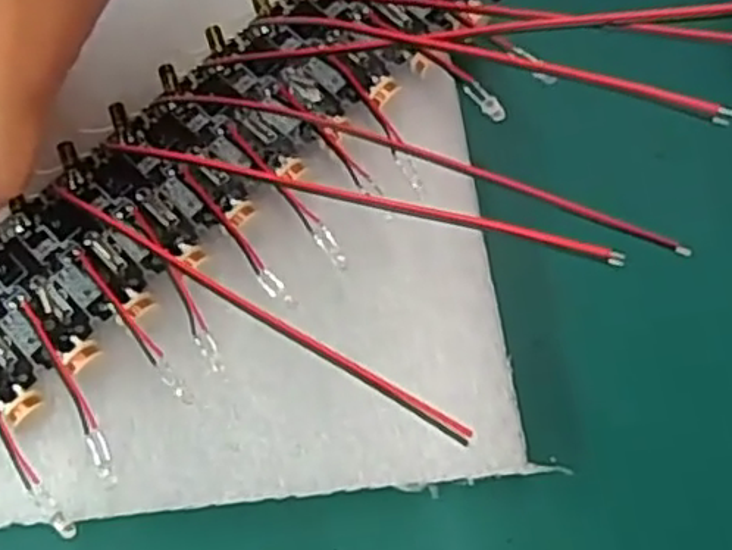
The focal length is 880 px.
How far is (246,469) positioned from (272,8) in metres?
0.115

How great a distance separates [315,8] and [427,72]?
0.034m

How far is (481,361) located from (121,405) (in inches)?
3.18

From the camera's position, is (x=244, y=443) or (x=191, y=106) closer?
(x=244, y=443)

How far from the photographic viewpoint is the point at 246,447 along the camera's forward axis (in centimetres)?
19.2

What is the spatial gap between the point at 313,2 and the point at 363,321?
8.4 centimetres

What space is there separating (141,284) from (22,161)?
0.040m

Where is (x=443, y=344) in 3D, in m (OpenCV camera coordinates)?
(0.017, 0.016, 0.203)

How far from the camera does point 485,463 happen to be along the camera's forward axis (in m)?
0.195

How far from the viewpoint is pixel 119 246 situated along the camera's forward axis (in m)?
0.199

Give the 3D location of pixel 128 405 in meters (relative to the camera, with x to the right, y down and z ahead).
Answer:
(-0.053, 0.029, 0.194)

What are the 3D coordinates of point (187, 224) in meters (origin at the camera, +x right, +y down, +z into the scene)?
(-0.042, -0.012, 0.202)

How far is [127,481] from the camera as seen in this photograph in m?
0.189

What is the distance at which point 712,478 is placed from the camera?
210 mm

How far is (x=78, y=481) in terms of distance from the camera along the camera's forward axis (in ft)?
0.616

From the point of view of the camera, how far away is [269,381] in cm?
19.7

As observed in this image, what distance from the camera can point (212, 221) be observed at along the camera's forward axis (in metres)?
0.203

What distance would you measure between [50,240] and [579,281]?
4.98 inches

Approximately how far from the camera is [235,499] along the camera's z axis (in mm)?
190
